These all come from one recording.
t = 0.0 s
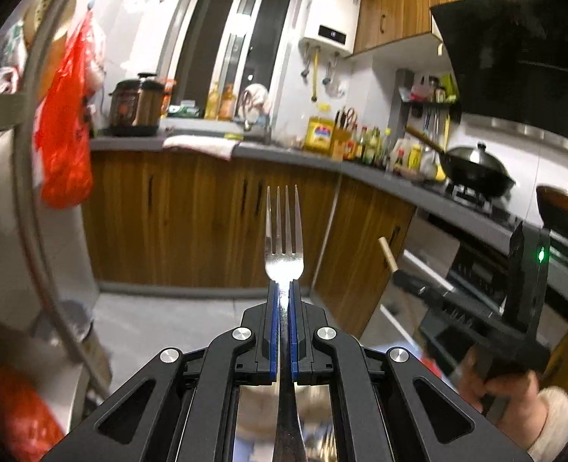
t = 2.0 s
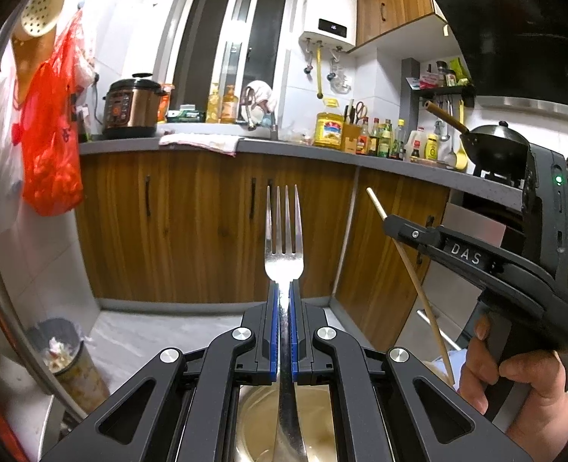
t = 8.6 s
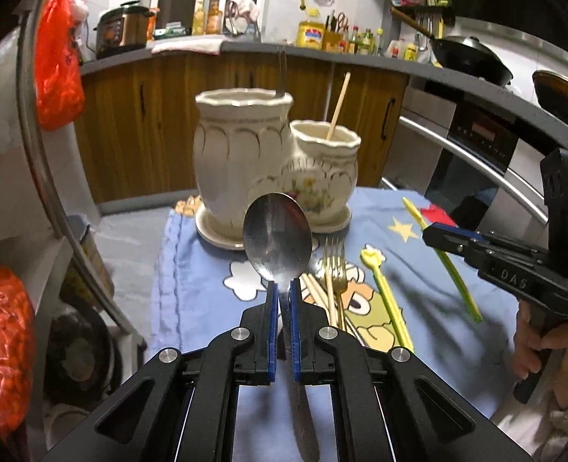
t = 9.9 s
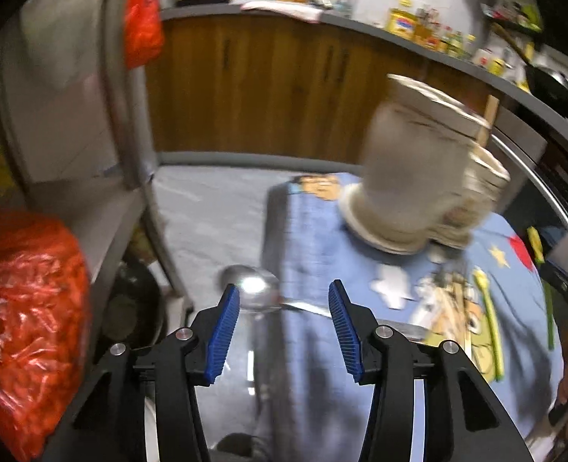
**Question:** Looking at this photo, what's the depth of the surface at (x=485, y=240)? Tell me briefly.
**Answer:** Around 25.5cm.

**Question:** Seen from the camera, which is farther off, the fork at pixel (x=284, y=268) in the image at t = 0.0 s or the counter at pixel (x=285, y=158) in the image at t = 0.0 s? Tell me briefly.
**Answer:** The counter is more distant.

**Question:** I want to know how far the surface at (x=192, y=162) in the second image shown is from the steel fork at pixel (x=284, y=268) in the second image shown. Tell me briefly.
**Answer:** 75.5cm or so.

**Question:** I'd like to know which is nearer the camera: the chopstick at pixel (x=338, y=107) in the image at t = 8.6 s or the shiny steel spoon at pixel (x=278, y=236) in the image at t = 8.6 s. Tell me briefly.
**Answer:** I'd say the shiny steel spoon.

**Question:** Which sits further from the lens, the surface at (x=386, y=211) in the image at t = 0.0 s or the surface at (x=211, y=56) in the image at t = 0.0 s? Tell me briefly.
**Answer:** The surface at (x=211, y=56) in the image at t = 0.0 s sits farther back.

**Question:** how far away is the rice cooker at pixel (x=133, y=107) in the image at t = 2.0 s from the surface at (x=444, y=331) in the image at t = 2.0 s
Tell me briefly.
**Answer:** My estimate is 132.4cm.

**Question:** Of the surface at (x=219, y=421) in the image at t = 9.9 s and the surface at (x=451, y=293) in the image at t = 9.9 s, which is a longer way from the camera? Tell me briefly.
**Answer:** That's the surface at (x=219, y=421) in the image at t = 9.9 s.

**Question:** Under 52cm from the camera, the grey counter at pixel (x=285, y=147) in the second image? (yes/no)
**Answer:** no

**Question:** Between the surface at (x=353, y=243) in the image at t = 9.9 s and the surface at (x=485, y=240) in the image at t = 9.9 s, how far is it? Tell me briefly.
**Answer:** approx 24.0cm

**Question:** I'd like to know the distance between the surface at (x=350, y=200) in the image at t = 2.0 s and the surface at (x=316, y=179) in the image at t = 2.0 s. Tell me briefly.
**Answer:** I get 19.0cm.

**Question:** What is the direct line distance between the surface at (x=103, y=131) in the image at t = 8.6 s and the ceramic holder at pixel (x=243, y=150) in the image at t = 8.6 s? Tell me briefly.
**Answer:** approx 101.8cm

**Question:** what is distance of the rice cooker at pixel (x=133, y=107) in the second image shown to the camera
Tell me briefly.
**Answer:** It's roughly 70.3cm from the lens.

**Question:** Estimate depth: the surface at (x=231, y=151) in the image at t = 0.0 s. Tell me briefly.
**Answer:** Depth: 85.0cm.

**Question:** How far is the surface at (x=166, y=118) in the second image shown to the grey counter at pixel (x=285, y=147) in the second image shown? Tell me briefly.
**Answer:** It comes to 86.4cm.

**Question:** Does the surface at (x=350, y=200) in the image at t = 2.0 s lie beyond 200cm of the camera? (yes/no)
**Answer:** no

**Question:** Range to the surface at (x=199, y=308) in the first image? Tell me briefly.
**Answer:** Close to 108.8cm.

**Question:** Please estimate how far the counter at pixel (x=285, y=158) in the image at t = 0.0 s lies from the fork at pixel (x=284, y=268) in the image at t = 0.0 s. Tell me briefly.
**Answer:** Roughly 85.5cm in a straight line.

